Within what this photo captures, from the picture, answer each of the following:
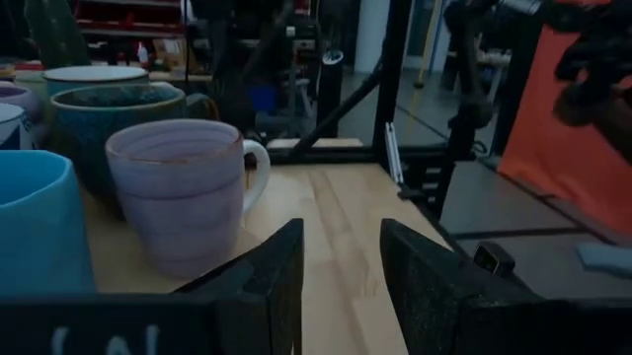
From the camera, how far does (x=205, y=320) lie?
0.112 ft

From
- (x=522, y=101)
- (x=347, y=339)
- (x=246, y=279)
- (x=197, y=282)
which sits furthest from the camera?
(x=522, y=101)

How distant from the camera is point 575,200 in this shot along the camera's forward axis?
7.830 ft

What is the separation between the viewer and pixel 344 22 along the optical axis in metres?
4.957

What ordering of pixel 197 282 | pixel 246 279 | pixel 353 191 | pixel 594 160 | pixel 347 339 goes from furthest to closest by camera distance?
pixel 594 160, pixel 353 191, pixel 347 339, pixel 197 282, pixel 246 279

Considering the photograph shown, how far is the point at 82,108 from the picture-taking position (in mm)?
228

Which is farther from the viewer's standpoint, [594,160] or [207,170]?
[594,160]

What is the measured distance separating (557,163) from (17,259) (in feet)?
10.255

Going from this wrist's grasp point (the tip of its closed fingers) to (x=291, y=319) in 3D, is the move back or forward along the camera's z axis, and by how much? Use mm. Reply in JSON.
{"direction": "back", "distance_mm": 25}

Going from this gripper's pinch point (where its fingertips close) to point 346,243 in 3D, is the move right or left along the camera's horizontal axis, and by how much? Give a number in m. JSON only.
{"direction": "right", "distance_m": 0.036}

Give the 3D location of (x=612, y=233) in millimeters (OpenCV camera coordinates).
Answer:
(2031, 365, 2182)

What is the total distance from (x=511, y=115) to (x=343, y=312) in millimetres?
3277

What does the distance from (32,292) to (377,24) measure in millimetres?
5511

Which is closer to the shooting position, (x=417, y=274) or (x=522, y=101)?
(x=417, y=274)

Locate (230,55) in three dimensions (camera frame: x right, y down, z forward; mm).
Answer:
(-114, -162, 415)

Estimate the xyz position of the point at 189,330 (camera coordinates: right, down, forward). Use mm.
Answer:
(-14, 16, 35)

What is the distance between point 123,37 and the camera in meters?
3.193

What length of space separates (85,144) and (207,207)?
0.119 meters

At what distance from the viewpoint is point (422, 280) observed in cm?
7.5

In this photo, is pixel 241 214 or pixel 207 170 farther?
pixel 241 214

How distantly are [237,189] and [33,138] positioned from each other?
163 mm

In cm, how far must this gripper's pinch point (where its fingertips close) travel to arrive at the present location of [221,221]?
13.5

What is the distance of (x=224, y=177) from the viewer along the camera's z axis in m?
0.206

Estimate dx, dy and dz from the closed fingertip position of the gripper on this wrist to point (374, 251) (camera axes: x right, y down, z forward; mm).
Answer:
(80, 95, 399)

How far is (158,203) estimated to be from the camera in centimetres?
19.5

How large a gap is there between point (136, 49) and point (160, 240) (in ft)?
11.554

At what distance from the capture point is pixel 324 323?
38.0 centimetres
